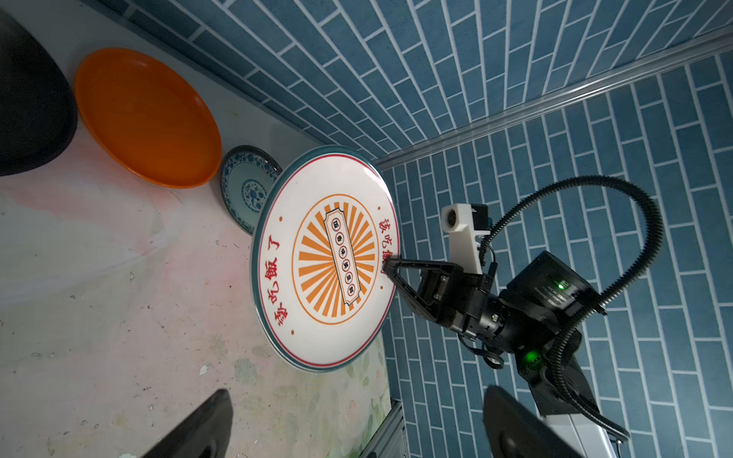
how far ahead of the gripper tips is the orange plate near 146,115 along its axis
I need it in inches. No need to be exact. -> 11 in
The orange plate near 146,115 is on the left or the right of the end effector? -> Left
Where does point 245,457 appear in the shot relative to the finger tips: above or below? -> Below
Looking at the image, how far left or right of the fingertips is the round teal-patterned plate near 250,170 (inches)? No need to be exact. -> Left by 7 in
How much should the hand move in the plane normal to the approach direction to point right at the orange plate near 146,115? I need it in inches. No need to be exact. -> Left by 10 in, then up by 3 in
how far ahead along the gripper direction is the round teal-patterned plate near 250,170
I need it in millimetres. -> 388 mm
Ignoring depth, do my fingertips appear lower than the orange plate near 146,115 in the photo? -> Yes
